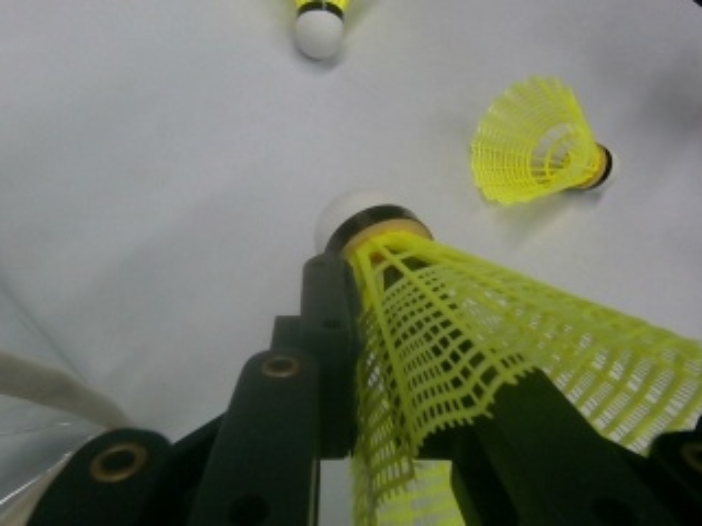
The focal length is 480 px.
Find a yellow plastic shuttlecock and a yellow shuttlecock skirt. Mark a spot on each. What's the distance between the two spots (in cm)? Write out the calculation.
Yellow plastic shuttlecock: pixel (538, 156), depth ≈ 27.0 cm
Yellow shuttlecock skirt: pixel (468, 323), depth ≈ 7.9 cm
Offset across the image ≈ 12.4 cm
Depth offset = 27.0 − 7.9 = 19.1 cm
Total distance = √(offset across the image² + depth offset²) = √(12.4² + 19.1²) = 22.8 cm
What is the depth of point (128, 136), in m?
0.220
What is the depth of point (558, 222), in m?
0.264
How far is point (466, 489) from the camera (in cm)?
6.7
